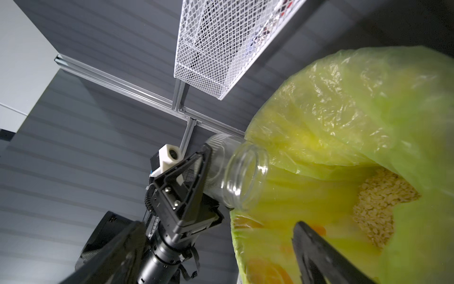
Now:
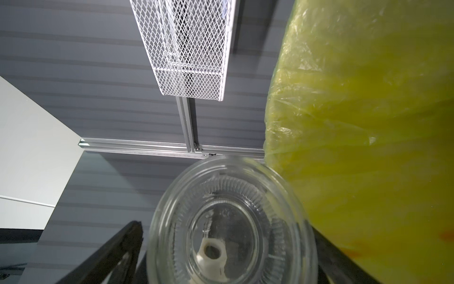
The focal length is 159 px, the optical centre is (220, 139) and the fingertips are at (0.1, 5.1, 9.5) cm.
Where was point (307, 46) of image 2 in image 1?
[287, 104]
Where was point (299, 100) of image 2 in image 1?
[270, 132]
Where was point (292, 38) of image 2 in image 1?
[281, 95]
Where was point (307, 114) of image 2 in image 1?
[271, 142]
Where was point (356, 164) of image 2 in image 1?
[284, 181]
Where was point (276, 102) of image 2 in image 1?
[256, 126]
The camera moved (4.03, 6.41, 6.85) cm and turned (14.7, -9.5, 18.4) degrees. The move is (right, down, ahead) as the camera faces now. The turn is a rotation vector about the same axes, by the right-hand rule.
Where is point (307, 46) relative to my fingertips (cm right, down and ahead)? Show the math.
Same point in image 1: (287, 104)
Lens distortion: small
Corrected for the turn = (287, 104) rotated by (-14.7, 9.5, -18.4) degrees = (308, 119)
Parallax in y = 119 - 46 = 73 px
Pixels from centre = 119 - 139 = -20 px
Depth = (focal length · move down - pixels from centre · move ahead) / parallax = (159 · 6.41 - (-20) · 6.85) / 73 = (1019.19 - (-137)) / 73 = 1156.19 / 73 = 15.8 cm
Right of the camera ≈ 8.7 cm
Down from the camera ≈ -8.5 cm
Offset = (right, down, depth) - fingertips = (8.7, -8.5, 15.8) - (0.1, 5.1, 9.5) = (8.6, -13.6, 6.3) cm
If I closed now, would that point be between the fingertips? no
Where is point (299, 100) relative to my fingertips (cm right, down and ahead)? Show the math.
Same point in image 1: (270, 132)
Lens distortion: small
Corrected for the turn = (270, 132) rotated by (-14.7, 9.5, -18.4) degrees = (303, 152)
Parallax in y = 152 - 100 = 52 px
Pixels from centre = 152 - 139 = 13 px
Depth = (focal length · move down - pixels from centre · move ahead) / parallax = (159 · 6.41 - 13 · 6.85) / 52 = (1019.19 - 89.05) / 52 = 930.14 / 52 = 17.9 cm
Right of the camera ≈ 9.0 cm
Down from the camera ≈ -4.1 cm
Offset = (right, down, depth) - fingertips = (9.0, -4.1, 17.9) - (0.1, 5.1, 9.5) = (8.9, -9.2, 8.4) cm
If I closed now, would that point be between the fingertips? no
